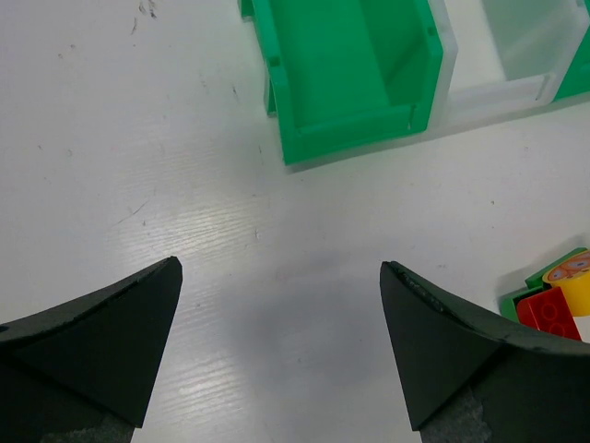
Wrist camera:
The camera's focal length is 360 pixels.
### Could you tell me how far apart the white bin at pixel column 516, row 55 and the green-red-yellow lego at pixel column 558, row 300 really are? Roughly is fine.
8 in

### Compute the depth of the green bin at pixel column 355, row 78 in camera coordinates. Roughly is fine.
13 in

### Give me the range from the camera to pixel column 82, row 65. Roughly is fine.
12 in

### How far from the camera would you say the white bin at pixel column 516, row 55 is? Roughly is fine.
13 in

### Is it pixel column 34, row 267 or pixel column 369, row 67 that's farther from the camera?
Pixel column 369, row 67

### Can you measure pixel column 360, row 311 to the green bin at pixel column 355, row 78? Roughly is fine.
8 in

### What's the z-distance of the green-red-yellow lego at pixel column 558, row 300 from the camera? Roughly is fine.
11 in

